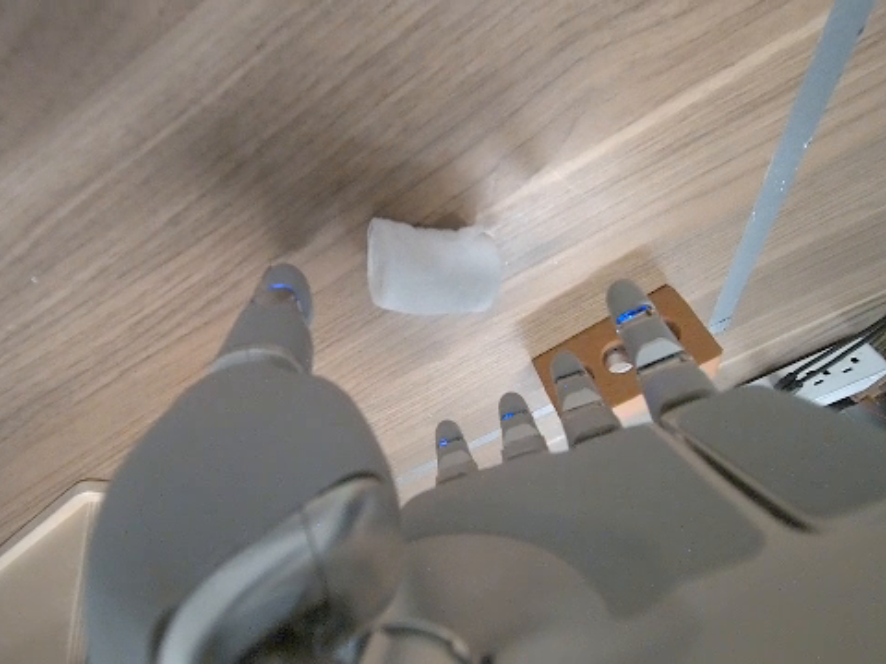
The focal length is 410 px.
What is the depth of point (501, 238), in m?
0.195
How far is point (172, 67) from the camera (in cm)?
11.1
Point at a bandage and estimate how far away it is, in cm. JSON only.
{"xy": [434, 268], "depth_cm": 15.9}
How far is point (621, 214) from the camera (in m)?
0.206
